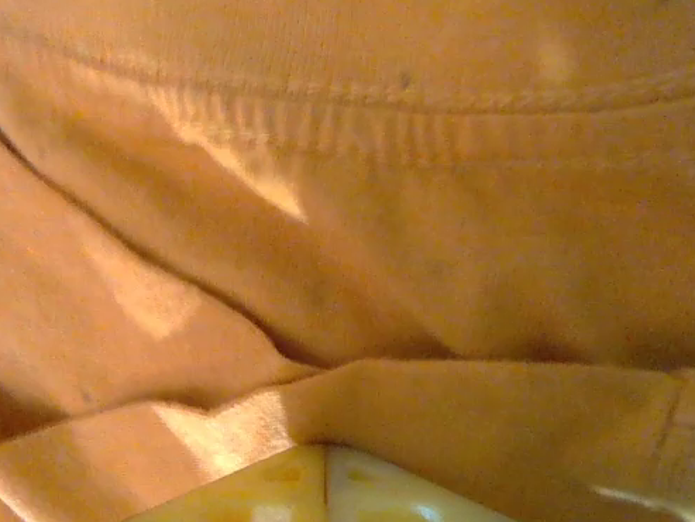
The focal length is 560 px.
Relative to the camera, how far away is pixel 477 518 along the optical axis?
0.067m

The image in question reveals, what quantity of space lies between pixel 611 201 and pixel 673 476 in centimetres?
4.0

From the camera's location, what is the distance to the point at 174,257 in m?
0.103

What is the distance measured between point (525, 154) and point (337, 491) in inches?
2.14

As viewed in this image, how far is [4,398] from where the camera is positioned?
0.127 m

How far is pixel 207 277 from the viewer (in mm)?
101

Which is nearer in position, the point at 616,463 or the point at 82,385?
the point at 616,463

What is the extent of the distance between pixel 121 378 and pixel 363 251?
6.0cm

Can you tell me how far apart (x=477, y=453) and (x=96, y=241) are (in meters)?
0.082

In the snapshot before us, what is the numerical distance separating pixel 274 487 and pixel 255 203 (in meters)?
0.047

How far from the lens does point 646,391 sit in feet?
0.261

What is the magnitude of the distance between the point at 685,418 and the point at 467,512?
34 millimetres

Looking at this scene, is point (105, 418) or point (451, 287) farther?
point (105, 418)

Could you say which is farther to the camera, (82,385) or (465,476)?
(82,385)

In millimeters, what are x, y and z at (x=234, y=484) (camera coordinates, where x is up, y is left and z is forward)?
(-31, 15, 74)

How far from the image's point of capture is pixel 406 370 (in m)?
0.089

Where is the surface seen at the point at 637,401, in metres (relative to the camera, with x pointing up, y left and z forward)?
(-0.020, -0.041, 0.080)

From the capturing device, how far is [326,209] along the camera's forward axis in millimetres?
91

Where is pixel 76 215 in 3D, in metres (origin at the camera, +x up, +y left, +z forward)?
(0.009, 0.055, 0.110)

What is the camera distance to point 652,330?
82 mm

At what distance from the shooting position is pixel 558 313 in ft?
0.277
